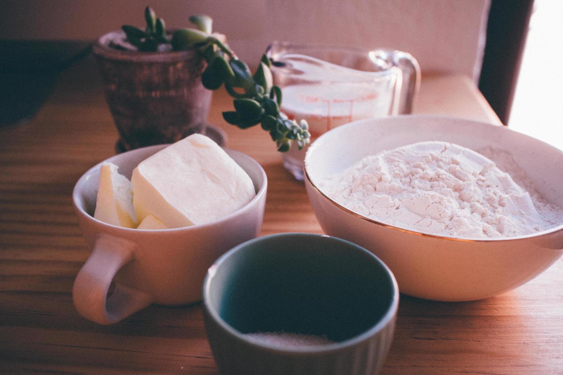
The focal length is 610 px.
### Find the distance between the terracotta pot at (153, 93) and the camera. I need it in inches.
20.3

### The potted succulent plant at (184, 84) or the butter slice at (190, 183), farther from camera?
potted succulent plant

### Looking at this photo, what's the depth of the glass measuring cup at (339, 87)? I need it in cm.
53.2

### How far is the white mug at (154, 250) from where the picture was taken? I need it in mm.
359

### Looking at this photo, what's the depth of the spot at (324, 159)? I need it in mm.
456

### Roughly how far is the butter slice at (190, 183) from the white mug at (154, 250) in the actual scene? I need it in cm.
5.0

